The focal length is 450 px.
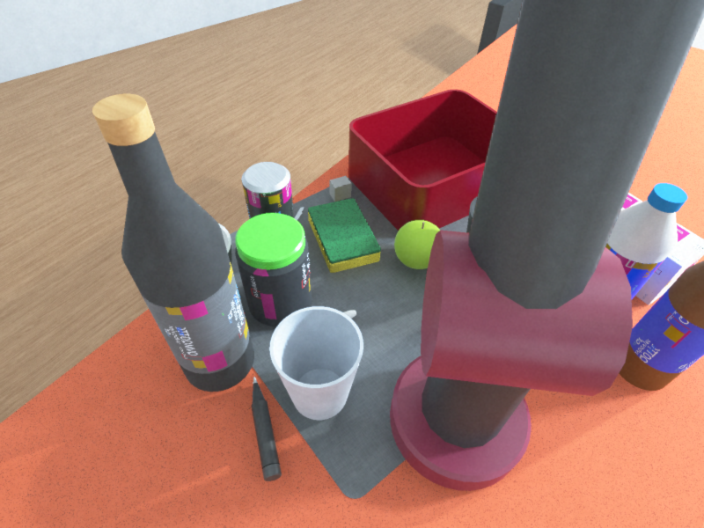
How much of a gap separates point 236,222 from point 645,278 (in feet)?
5.089

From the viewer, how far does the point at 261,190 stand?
48.0cm

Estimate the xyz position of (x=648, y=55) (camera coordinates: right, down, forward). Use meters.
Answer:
(0.122, -0.086, 0.185)

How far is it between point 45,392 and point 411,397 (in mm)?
375

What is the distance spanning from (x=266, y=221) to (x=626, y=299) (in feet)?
1.089

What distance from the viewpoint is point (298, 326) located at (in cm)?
43.0

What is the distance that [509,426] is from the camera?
41.7cm

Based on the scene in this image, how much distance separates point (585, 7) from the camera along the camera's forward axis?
0.183m

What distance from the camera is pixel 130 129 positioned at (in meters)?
0.264

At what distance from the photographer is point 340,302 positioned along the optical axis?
0.548 meters

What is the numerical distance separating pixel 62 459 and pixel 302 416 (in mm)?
226

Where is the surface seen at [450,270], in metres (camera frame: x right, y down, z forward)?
(0.058, 0.004, 0.267)

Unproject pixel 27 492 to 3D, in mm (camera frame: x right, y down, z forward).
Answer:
(-290, 204, 403)

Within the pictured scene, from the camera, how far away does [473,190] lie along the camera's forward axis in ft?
2.029

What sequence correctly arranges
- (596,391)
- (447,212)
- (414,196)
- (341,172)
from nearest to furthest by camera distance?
(596,391)
(414,196)
(447,212)
(341,172)

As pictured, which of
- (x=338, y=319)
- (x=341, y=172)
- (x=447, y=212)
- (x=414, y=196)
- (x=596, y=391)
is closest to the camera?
(x=596, y=391)

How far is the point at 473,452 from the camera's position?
15.76 inches

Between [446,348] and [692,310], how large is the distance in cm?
27.5

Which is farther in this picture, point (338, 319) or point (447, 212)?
point (447, 212)

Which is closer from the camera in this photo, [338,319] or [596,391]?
[596,391]

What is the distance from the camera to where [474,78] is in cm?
93.5

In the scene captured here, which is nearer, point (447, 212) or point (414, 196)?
point (414, 196)

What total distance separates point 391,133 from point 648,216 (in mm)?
386
